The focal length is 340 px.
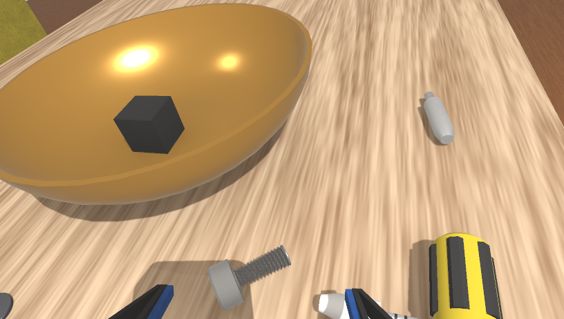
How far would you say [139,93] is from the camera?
0.27 m

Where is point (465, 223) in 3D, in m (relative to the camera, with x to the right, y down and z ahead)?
(0.086, 0.030, 0.158)

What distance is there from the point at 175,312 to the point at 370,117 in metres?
0.16

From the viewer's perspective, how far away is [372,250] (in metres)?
0.15

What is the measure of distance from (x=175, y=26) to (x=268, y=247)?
209 mm

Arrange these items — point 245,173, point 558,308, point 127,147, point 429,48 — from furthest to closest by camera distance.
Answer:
point 429,48
point 127,147
point 245,173
point 558,308

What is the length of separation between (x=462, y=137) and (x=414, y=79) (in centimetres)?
6.9

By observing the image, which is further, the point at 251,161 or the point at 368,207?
the point at 251,161

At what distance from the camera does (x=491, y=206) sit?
16.3 centimetres

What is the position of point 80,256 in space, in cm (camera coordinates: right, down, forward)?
(-10.6, 5.1, 17.6)

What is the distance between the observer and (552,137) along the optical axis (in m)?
0.19

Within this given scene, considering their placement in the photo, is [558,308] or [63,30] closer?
[558,308]

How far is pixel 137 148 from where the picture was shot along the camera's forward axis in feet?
0.73

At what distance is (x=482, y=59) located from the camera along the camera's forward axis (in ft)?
0.84

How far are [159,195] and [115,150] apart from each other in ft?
0.33

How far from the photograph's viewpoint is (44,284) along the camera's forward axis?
0.17 metres

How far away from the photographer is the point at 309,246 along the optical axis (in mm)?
161
